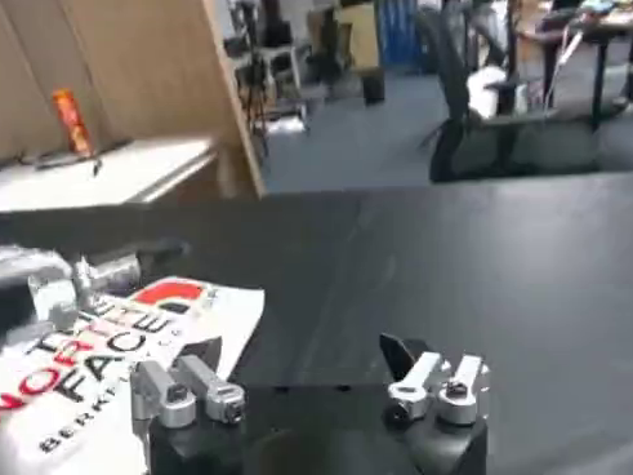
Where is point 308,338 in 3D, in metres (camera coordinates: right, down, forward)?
(-0.008, 0.091, 0.379)

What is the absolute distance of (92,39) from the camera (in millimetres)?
1449

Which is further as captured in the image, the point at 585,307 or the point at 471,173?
the point at 471,173

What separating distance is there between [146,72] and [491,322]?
1.489m

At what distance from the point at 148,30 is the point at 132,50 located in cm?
10.3

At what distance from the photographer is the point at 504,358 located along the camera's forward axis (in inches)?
12.65

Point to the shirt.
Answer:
(61, 386)

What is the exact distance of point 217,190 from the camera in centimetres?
135.6

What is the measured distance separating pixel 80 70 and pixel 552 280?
170.4cm

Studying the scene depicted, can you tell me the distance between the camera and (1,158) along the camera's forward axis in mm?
1772

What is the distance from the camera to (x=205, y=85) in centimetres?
144.4

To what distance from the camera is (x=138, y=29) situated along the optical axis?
4.580ft

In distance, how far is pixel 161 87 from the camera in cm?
147.3

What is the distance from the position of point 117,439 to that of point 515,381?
0.925 ft

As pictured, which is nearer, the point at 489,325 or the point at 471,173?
the point at 489,325

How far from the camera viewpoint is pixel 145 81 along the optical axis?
147.9 centimetres

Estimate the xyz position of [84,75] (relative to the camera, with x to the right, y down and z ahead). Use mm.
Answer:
(-877, -611, 1519)

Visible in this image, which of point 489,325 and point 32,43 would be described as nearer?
point 489,325
